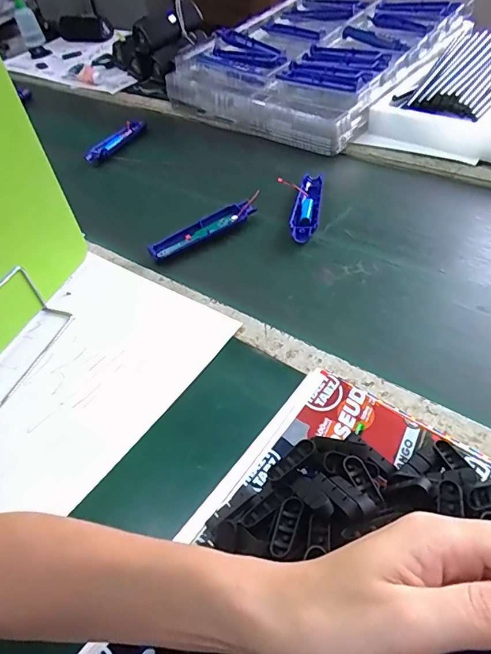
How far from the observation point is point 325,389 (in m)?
0.44

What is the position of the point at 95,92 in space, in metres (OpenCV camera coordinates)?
(-0.414, -0.648, 1.223)

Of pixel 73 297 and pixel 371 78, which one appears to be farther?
pixel 371 78

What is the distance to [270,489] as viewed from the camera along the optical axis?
1.213 ft

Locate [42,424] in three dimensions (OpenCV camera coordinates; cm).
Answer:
(-21.4, 10.3, 46.8)

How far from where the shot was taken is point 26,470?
0.46 metres

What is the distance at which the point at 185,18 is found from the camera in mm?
1112

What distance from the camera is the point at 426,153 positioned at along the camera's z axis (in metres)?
0.75

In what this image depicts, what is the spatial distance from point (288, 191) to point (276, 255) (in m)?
0.13

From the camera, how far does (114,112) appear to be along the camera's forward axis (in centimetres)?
104.8

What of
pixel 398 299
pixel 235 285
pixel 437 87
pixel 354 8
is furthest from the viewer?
pixel 354 8

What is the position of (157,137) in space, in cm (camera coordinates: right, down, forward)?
(-18.7, -40.5, 94.3)

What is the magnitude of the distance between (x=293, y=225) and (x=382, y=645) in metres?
0.53

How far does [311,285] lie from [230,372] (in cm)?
17.3

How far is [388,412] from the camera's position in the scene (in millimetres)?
417

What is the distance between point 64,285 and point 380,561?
1.778ft

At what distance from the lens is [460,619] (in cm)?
16.2

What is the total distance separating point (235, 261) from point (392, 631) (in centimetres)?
49.8

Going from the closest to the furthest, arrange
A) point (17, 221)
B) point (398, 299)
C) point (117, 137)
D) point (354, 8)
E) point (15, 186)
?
point (15, 186) < point (17, 221) < point (398, 299) < point (117, 137) < point (354, 8)

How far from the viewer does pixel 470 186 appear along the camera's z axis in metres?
0.69

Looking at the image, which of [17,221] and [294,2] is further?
[294,2]

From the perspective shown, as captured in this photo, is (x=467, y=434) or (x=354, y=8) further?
(x=354, y=8)

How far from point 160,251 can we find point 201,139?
1.242 feet
